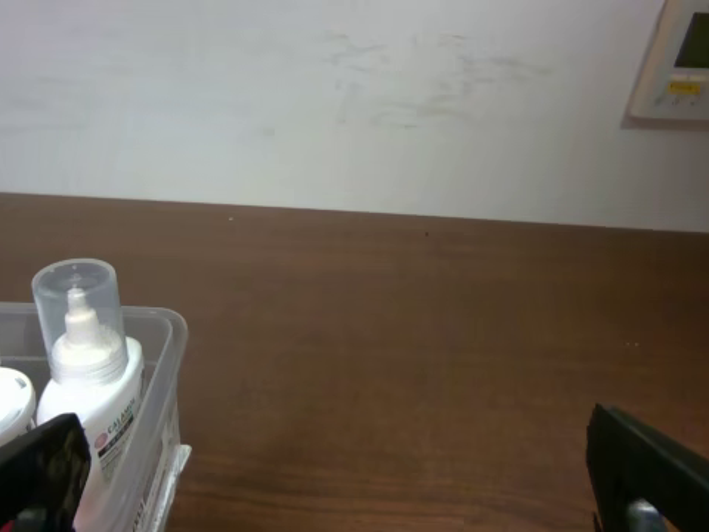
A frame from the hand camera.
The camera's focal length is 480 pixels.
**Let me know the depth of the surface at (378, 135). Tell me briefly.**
Around 604 millimetres.

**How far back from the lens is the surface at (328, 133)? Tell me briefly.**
600 millimetres or so.

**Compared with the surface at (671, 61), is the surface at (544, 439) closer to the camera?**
yes

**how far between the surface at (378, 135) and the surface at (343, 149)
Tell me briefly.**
Best guess: 48 millimetres.

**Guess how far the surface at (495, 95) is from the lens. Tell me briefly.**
Depth: 584 millimetres.

